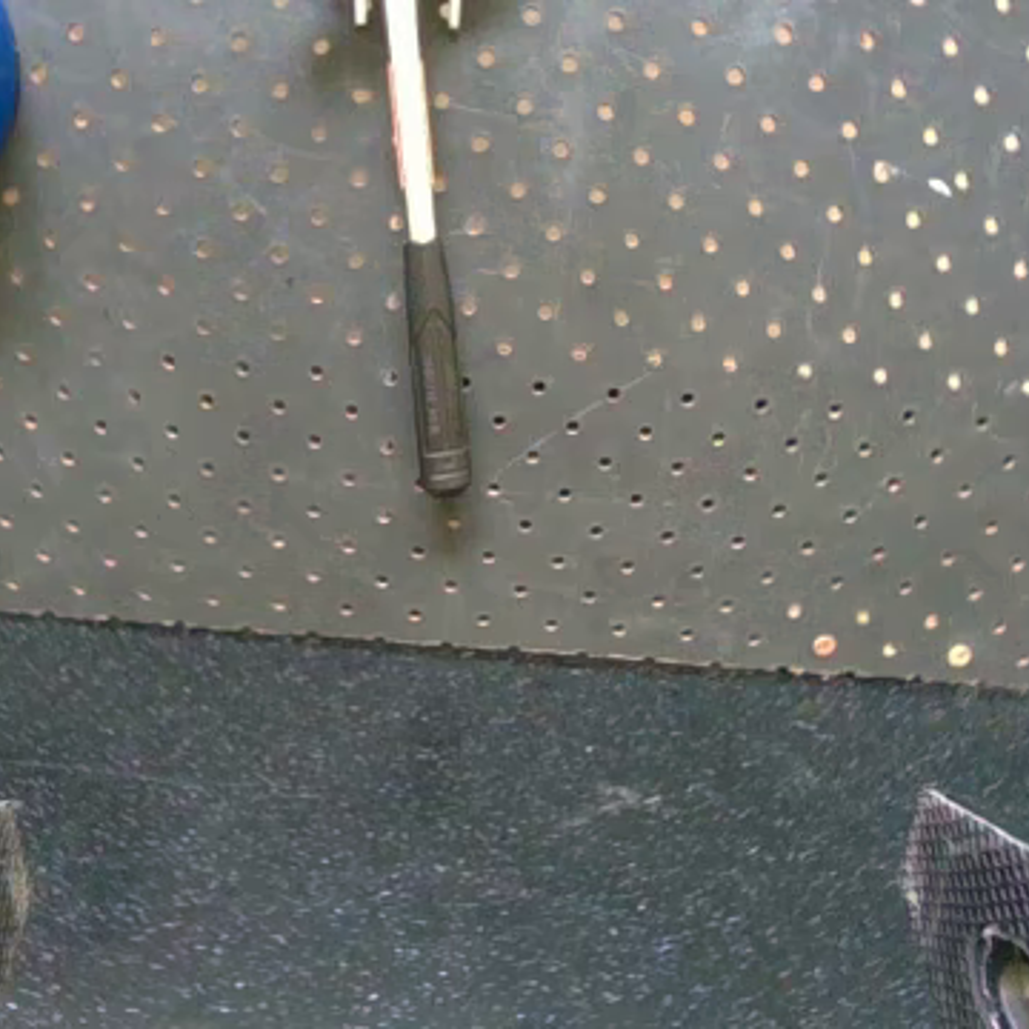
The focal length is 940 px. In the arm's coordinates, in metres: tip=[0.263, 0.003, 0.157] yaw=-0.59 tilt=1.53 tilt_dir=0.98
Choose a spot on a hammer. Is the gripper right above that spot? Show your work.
Hammer: pixel (444, 438)
Where the gripper would land: below the picture
Gap right in the picture ≈ -0.007 m
Gap up in the picture ≈ 0.226 m
Picture right, in the arm's axes = (cos(yaw), sin(yaw)) = (cos(-0.59), sin(-0.59)) = (0.831, -0.556)
Picture up, in the arm's axes = (-sin(yaw), cos(yaw)) = (0.556, 0.831)
Move = gap right × picture right + gap up × picture up = -0.007 × (0.831, -0.556) + 0.226 × (0.556, 0.831) = (0.120, 0.192) m
Goal = tip + move = (0.263, 0.003) + (0.120, 0.192) = (0.383, 0.195) m
Distance to move = √(0.120² + 0.192²) = 0.226 m
Lined up (within 0.02 m)? 0.226 ≥ 0.02, so no
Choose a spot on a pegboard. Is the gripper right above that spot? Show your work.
Pegboard: pixel (918, 261)
Where the gripper would land: below the picture
Gap right in the picture ≈ 0.143 m
Gap up in the picture ≈ 0.236 m
Picture right, in the arm's axes = (cos(yaw), sin(yaw)) = (cos(-0.59), sin(-0.59)) = (0.831, -0.556)
Picture up, in the arm's axes = (-sin(yaw), cos(yaw)) = (0.556, 0.831)
Move = gap right × picture right + gap up × picture up = 0.143 × (0.831, -0.556) + 0.236 × (0.556, 0.831) = (0.250, 0.117) m
Goal = tip + move = (0.263, 0.003) + (0.250, 0.117) = (0.513, 0.120) m
Distance to move = √(0.250² + 0.117²) = 0.276 m
Lined up (within 0.02 m)? 0.276 ≥ 0.02, so no
